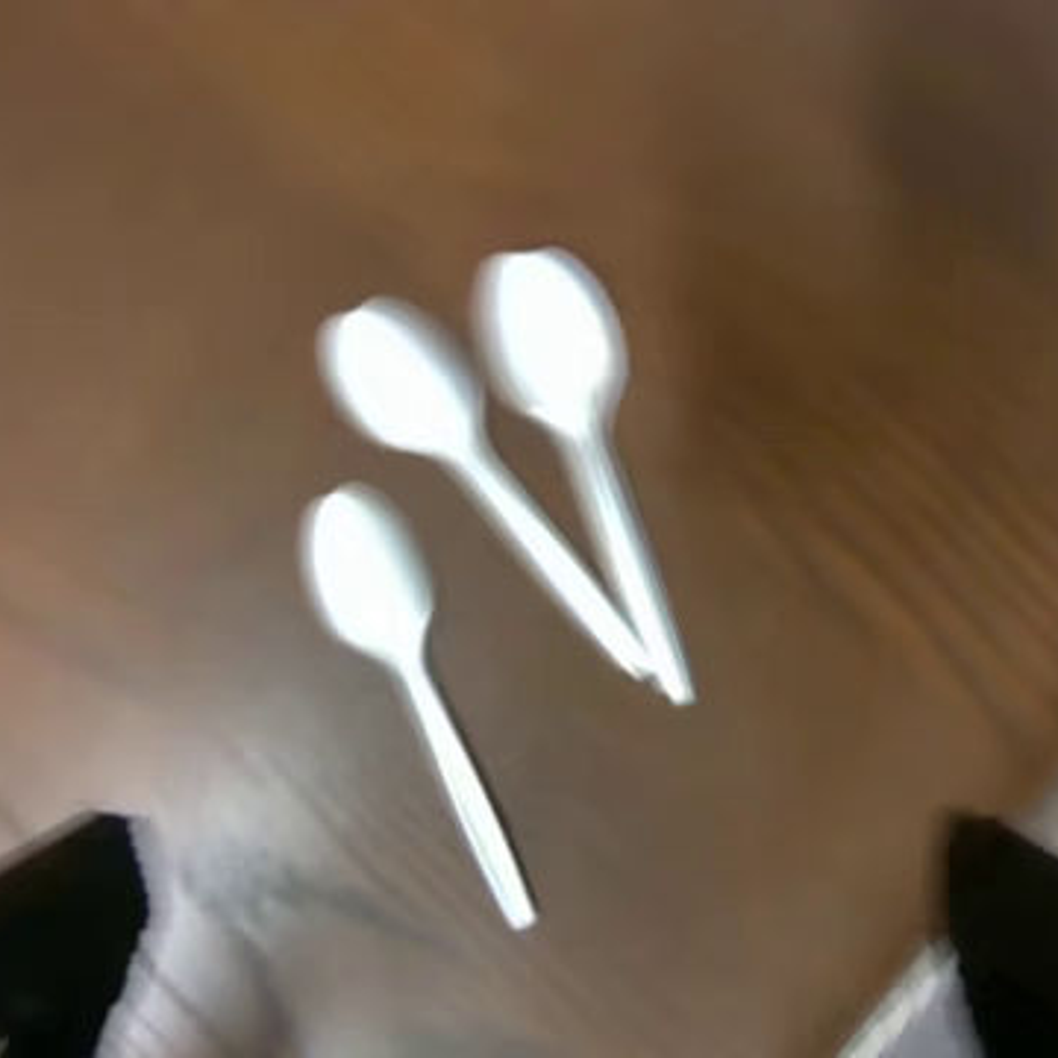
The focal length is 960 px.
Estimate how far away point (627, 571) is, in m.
0.35
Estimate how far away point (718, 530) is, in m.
0.35
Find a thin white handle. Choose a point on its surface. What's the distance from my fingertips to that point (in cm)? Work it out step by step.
Where the fingertips would meet: pixel (524, 868), depth: about 9.5 cm
Thin white handle: pixel (483, 833), depth: about 34.2 cm
Ahead = object depth - fingertip depth = 34.2 - 9.5 = 24.7 cm
Right of the fingertips: about -1.7 cm
Down from the fingertips: about 7.5 cm
Distance = sqrt(ahead^2 + right^2 + down^2) = sqrt(24.7^2 + (-1.7)^2 + 7.5^2) = 25.9 cm
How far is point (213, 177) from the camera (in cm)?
35.5
